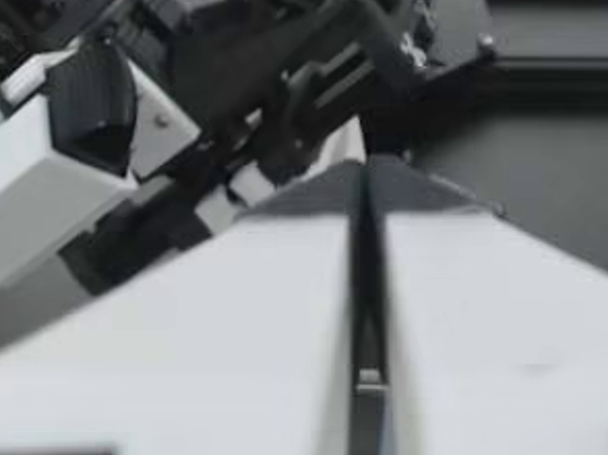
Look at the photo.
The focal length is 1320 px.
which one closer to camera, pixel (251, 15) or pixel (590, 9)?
Pixel (251, 15)
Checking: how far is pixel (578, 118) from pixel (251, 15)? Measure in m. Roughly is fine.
0.37 meters
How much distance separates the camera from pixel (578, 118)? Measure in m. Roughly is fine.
0.73 meters
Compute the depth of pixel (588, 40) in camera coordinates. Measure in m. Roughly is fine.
0.81 meters
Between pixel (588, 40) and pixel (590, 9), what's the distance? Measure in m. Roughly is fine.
0.05 meters
